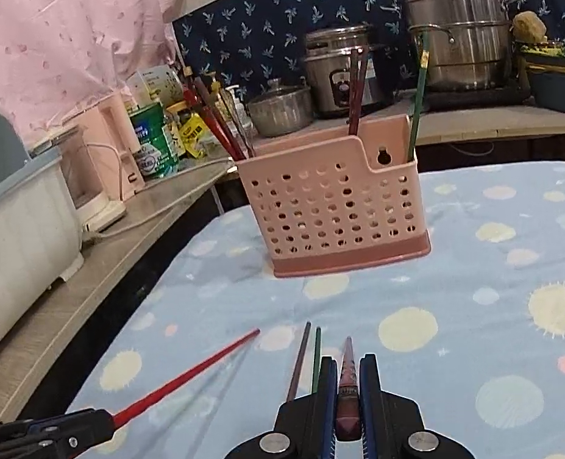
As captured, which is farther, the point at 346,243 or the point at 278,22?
the point at 278,22

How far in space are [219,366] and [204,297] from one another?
5.49 inches

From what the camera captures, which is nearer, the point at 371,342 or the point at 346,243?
the point at 371,342

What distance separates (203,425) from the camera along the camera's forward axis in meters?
0.285

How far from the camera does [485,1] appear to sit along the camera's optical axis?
0.695 meters

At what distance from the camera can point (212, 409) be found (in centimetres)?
29.8

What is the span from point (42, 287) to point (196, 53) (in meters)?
1.161

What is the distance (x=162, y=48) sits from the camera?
4.195ft

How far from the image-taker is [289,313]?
0.382 metres

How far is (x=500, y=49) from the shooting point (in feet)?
2.480

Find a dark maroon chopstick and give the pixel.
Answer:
[348,391]

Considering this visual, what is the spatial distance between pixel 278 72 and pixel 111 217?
0.893m

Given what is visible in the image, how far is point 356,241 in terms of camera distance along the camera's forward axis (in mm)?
406

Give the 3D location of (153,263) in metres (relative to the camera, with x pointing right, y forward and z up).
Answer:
(-0.235, 0.658, -0.056)

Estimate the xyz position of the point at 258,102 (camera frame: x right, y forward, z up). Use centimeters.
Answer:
(-7.6, 101.0, 35.3)

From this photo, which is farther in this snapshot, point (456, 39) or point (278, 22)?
point (278, 22)

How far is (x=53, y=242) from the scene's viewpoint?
0.482m

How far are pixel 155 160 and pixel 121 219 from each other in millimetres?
323
